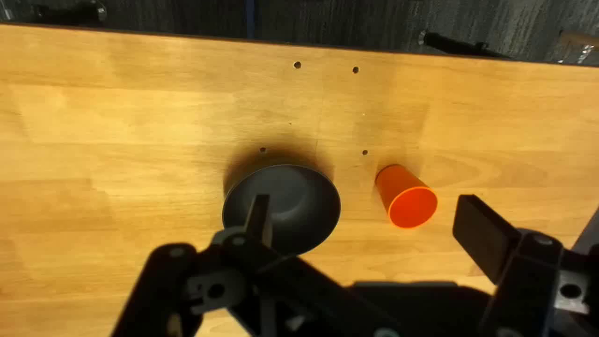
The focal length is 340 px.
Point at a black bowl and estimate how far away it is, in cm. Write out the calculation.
Pixel: (304, 205)
Endpoints: (237, 183), (333, 228)
Apparent size = √((333 − 237)² + (228 − 183)²) = 106 px
Physical size ≈ 17.3 cm
Depth = focal length × physical size ÷ apparent size = 340 × 17.3 ÷ 106 = 55.5 cm
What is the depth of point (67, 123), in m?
0.454
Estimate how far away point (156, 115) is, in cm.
46.6
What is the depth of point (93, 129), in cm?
46.4
